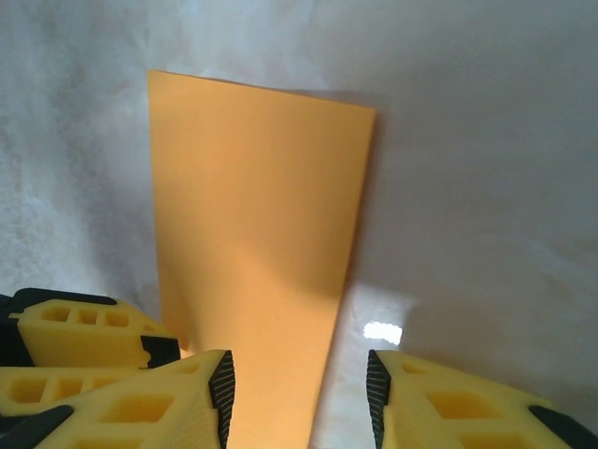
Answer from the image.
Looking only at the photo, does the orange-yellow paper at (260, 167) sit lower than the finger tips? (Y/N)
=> N
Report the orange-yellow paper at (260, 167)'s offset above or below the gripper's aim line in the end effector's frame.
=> up: 4.0 centimeters
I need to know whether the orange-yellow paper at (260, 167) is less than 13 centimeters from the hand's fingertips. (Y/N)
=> Y
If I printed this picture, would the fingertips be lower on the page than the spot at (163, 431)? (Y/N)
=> N
